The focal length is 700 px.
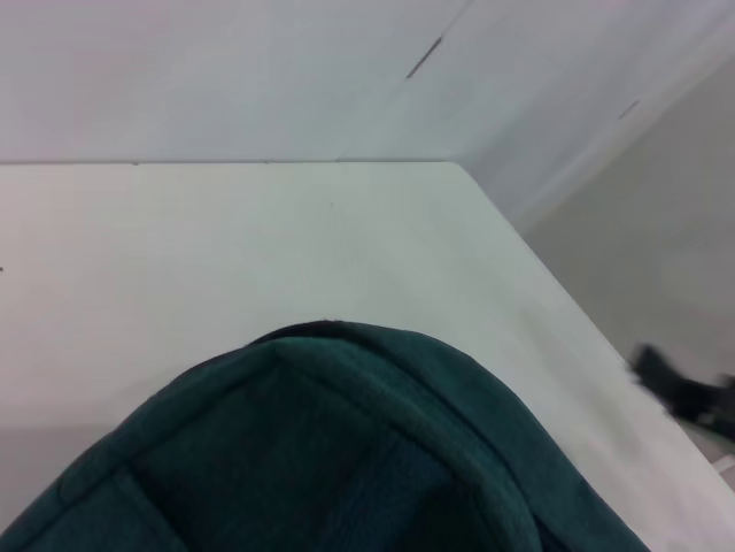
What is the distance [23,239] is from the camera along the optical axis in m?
0.37

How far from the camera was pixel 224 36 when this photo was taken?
0.41 meters

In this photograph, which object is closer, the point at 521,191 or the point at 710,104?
the point at 521,191

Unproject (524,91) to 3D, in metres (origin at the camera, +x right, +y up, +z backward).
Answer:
(0.187, 0.215, -0.804)

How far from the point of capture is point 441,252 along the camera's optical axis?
0.69 meters

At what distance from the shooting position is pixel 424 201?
28.75 inches

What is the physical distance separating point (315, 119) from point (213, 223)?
0.13m

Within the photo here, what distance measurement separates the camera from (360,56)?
1.704 ft

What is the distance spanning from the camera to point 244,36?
41.9cm

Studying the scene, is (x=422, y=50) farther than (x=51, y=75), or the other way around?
(x=422, y=50)

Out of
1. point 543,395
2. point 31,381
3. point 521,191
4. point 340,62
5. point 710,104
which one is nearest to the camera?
point 31,381

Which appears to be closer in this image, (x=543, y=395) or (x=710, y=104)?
(x=543, y=395)

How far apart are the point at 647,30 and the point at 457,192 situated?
346 millimetres

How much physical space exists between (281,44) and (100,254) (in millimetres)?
174

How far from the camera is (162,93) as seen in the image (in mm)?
419

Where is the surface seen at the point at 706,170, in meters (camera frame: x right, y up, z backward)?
(0.733, 0.230, -1.495)

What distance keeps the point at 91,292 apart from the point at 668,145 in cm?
143.0

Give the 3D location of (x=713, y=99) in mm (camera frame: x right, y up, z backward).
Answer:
(731, 373, -1463)

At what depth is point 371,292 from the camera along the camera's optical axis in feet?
1.84

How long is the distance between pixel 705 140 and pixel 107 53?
1.42 m

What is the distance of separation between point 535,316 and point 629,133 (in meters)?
0.85

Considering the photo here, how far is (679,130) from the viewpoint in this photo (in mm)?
1504

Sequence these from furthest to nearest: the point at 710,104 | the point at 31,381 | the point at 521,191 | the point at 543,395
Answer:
the point at 710,104 > the point at 521,191 > the point at 543,395 > the point at 31,381
